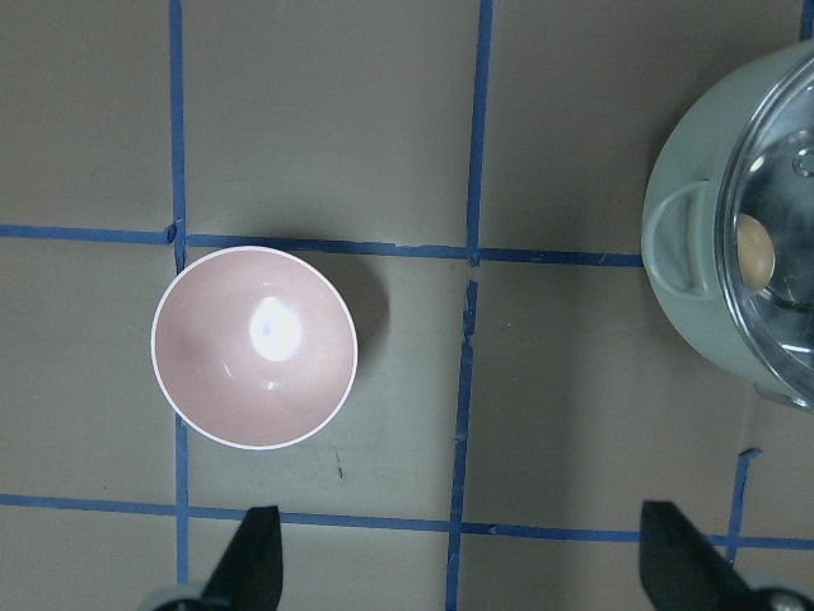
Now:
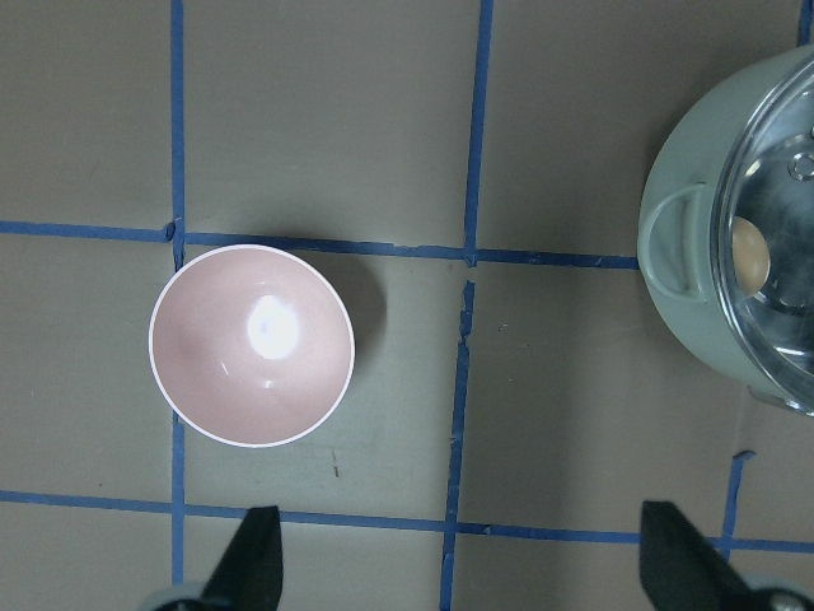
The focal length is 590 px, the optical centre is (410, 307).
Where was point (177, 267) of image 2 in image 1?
[179, 270]
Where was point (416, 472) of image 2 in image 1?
[420, 473]
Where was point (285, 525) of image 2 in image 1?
[287, 526]
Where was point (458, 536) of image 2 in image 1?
[463, 536]
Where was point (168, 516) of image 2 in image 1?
[172, 518]
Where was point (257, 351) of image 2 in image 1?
[259, 353]
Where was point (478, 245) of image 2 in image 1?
[481, 244]
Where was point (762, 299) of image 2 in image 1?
[767, 296]
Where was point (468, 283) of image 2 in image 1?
[471, 282]
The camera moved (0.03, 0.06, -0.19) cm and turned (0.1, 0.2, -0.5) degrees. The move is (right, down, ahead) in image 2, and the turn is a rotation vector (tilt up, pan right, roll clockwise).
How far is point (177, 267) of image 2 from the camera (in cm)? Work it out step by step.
Match in image 1: (179, 270)
Lens distortion: small
Without the rotation = (179, 270) rotated by (-0.1, -0.2, 0.5) degrees = (177, 269)
Shift in y = 269 - 267 = 2 px, too small to triangulate
Depth by eye ≈ 48.8 cm
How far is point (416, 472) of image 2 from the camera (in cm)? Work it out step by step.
Match in image 1: (420, 473)
Lens distortion: small
Without the rotation = (420, 473) rotated by (-0.1, -0.2, 0.5) degrees = (416, 474)
Shift in y = 474 - 472 = 2 px, too small to triangulate
Depth by eye ≈ 50.9 cm
